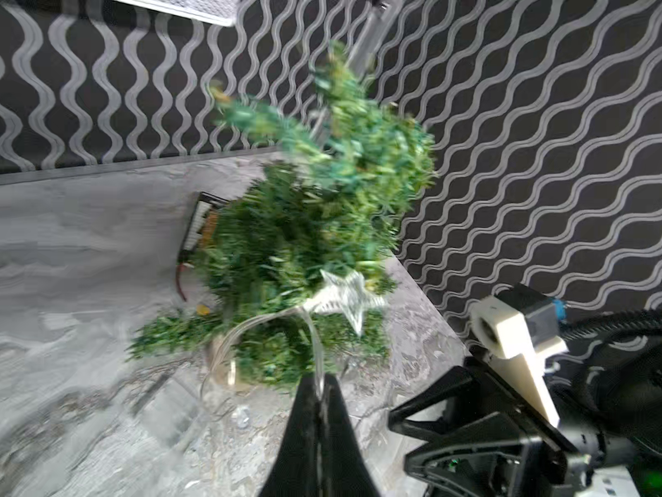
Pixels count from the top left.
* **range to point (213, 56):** 49 centimeters
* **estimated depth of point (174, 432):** 35 centimeters
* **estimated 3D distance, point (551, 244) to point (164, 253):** 72 centimeters
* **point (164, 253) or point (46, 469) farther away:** point (164, 253)
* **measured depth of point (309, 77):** 68 centimeters
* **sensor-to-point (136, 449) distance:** 32 centimeters
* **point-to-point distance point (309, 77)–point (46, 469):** 77 centimeters
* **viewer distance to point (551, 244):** 56 centimeters
